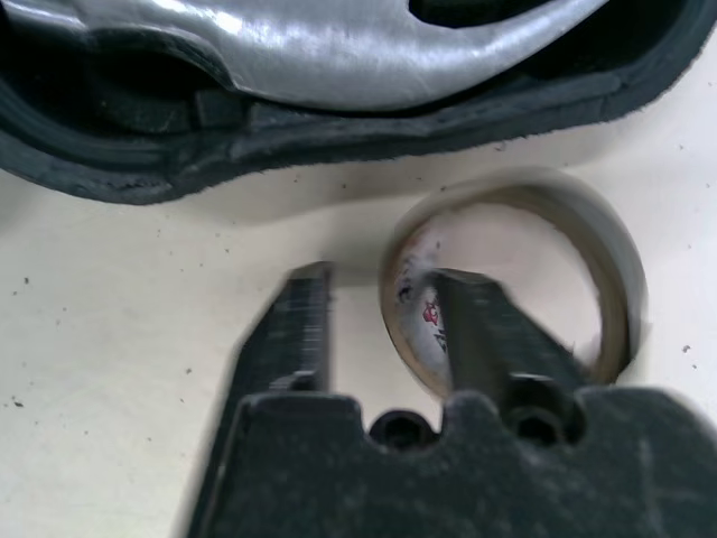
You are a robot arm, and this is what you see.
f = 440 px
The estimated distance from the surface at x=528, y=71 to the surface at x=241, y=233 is 7.2cm.
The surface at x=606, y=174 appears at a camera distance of 11.6cm.
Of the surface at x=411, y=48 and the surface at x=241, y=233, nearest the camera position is the surface at x=411, y=48.
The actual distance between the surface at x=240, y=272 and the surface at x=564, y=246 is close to 8.7cm.
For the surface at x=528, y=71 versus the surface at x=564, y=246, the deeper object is the surface at x=564, y=246.
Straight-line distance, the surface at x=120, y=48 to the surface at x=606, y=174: 11.4cm.
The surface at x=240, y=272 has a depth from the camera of 11.1cm.
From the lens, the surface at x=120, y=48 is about 7.7cm away.
